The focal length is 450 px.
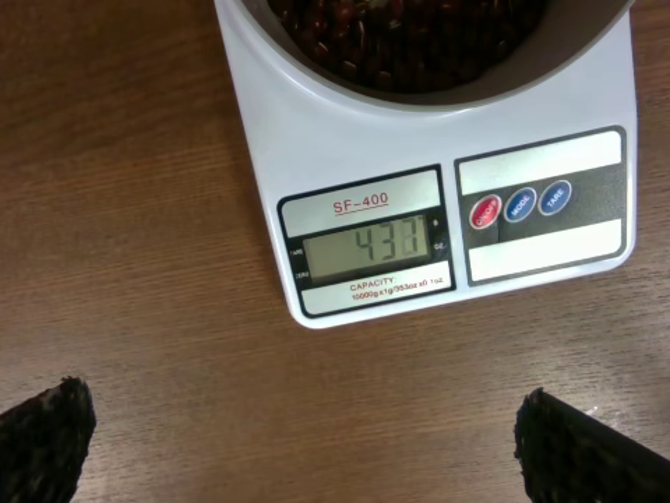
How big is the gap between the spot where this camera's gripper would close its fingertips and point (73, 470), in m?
0.047

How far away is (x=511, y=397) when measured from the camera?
8.97 inches

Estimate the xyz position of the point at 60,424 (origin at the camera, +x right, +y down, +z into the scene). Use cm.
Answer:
(-5.0, 3.2, 8.0)

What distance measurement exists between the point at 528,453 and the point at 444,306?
0.400 ft

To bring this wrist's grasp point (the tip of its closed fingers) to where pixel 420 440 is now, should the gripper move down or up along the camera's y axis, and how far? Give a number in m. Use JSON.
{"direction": "down", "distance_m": 0.062}

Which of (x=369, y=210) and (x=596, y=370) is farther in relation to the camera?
(x=596, y=370)

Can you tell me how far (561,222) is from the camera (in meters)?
0.194

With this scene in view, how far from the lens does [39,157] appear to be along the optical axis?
20.2 centimetres

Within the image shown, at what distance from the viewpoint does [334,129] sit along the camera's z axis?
0.179 metres

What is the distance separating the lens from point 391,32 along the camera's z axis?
0.188 metres

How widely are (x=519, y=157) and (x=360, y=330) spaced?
104 mm

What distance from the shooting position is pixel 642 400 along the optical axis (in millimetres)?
230

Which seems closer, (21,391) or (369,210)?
(369,210)

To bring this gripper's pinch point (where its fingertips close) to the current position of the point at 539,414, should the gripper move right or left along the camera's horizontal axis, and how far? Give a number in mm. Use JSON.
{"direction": "right", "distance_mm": 47}

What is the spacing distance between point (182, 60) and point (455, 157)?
0.410 feet

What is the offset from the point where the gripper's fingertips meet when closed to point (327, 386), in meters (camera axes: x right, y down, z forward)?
(0.001, 0.033, 0.130)

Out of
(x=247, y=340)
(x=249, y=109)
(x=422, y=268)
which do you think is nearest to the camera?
(x=249, y=109)

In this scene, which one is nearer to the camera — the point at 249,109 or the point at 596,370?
the point at 249,109

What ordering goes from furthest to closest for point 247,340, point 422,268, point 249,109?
point 247,340
point 422,268
point 249,109

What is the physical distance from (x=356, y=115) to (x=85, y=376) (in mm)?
183

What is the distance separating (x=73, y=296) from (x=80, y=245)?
26mm

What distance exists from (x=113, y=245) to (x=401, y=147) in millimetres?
140

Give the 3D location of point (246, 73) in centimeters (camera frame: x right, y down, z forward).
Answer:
(-3.4, -6.9, 17.3)

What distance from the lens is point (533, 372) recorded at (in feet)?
0.741

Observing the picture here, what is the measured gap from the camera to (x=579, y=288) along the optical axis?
21.9 cm

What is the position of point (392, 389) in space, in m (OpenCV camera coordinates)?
(0.028, 0.068, 0.226)

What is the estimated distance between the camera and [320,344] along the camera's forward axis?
0.221 meters
